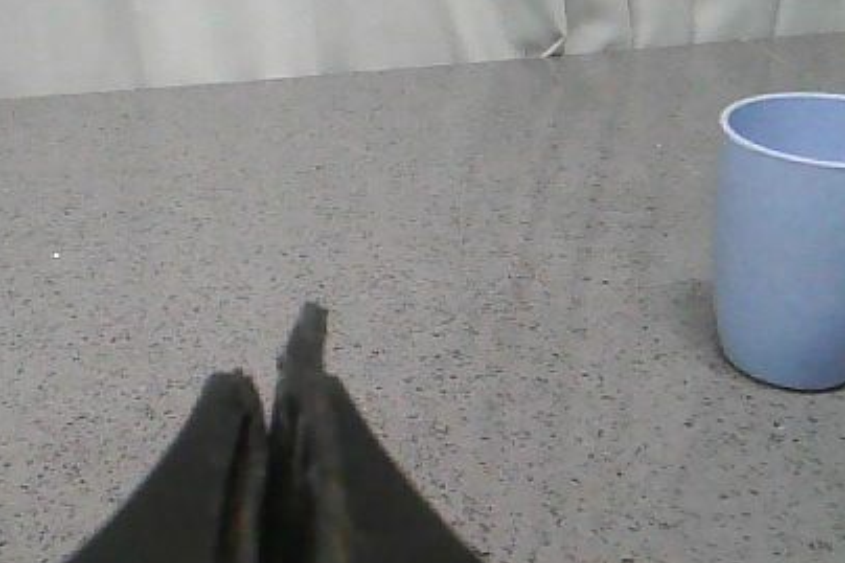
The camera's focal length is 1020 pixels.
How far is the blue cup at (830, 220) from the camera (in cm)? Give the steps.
Actual span ~ 12.1 cm
Edge pixels: (822, 389), (837, 95)
Span in pixels = sqrt((837 - 822)**2 + (389 - 95)**2) = 294 px
Depth = focal length * actual span / span in pixels = 1020 * 12.1 / 294 = 42.0 cm
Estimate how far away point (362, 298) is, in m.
0.506
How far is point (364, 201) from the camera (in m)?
0.609
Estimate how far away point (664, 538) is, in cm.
35.1
